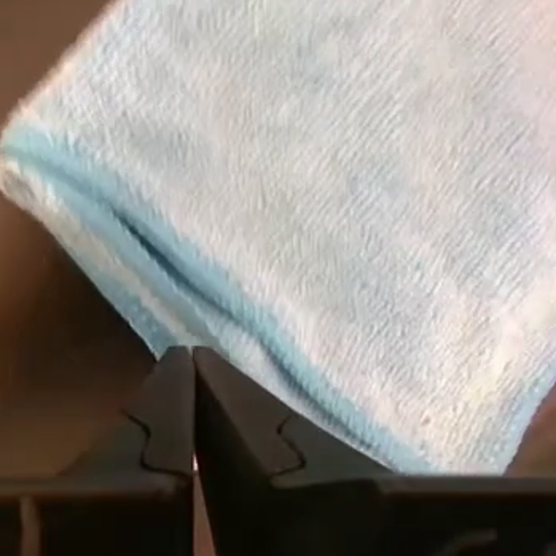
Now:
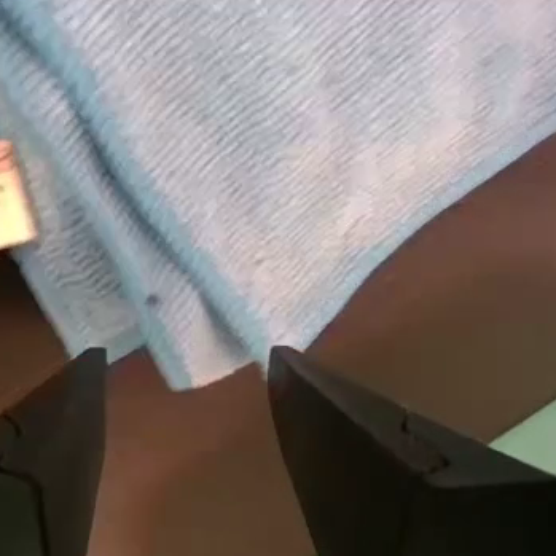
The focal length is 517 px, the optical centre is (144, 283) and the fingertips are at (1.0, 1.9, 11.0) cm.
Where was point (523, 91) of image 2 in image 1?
out of view
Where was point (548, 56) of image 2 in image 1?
out of view
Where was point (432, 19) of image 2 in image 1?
[529, 196]
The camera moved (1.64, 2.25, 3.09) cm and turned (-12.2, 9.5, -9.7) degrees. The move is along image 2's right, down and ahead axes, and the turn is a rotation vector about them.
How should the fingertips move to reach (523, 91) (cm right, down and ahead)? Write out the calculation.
In image 1: out of view, so can't triangulate
Estimated depth ≈ 13.5 cm
Right of the camera = (x − centre x) × depth ÷ focal length = (523 − 144) × 13.5 ÷ 517 = 9.9 cm
Down from the camera = (y − centre y) × depth ÷ focal length = (91 − 283) × 13.5 ÷ 517 = -5.0 cm
Offset = (right, down, depth) − fingertips = (9.9, -5.0, 13.5) − (1.0, 1.9, 11.0) = (8.9, -6.9, 2.5) cm
Is that point where the fingertips would close? no
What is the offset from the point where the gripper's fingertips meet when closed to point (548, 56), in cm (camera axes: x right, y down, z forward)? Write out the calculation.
In image 1: out of view, so can't triangulate
Estimated depth ≈ 13.3 cm
Right of the camera ≈ 10.6 cm
Down from the camera ≈ -5.9 cm
Offset = (right, down, depth) − fingertips = (10.6, -5.9, 13.3) − (1.0, 1.9, 11.0) = (9.6, -7.8, 2.3) cm
Is that point where the fingertips would close? no
